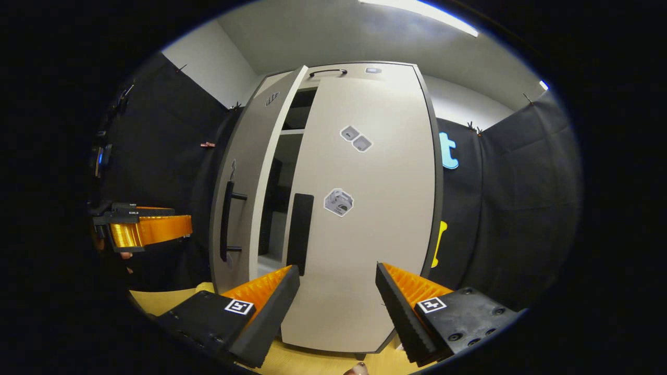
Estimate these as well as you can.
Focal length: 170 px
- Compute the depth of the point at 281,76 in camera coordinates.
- Its depth is about 416 mm.
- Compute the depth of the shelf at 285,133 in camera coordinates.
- Its depth is about 384 mm.
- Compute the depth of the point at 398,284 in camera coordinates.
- Its depth is about 97 mm.
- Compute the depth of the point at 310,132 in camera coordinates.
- Its depth is about 332 mm.
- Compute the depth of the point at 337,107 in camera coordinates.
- Its depth is about 334 mm.
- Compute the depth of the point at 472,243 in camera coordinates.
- Its depth is about 665 mm.
